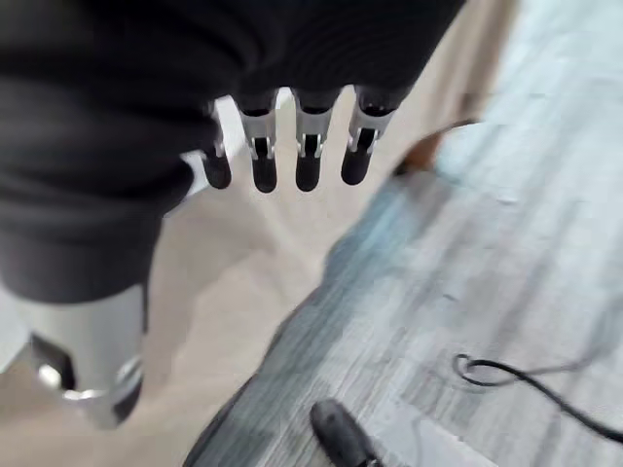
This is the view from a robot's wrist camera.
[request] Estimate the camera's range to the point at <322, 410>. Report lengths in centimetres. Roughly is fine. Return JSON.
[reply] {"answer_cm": 53}
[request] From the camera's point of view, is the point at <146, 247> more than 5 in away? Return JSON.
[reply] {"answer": false}
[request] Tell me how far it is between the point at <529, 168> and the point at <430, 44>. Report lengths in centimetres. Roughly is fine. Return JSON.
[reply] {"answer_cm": 85}
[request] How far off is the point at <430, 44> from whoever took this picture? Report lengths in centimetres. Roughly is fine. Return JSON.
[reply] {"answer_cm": 7}
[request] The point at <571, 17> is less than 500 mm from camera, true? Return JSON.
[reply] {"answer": false}
